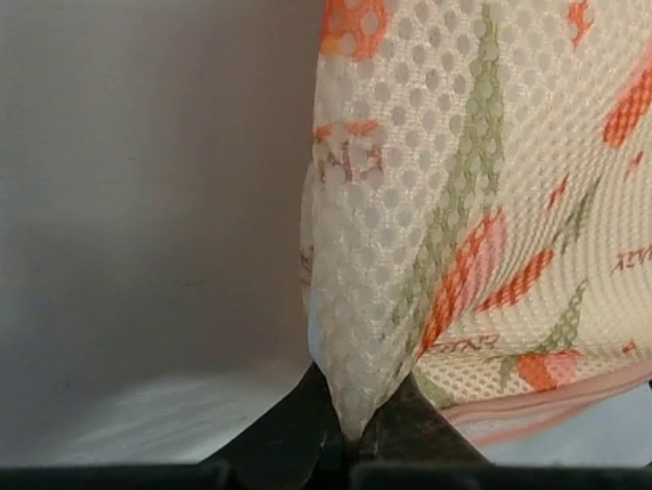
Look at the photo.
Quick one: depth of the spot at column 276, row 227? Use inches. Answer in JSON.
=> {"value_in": 6.4}
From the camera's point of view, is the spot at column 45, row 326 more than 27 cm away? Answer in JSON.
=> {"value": false}
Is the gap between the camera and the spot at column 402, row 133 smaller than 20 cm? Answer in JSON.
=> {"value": true}
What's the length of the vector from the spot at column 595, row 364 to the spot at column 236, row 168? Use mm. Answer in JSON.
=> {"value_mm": 119}
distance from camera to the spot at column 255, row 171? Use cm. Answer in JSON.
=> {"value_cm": 15.5}
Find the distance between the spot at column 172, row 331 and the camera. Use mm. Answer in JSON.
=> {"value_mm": 150}
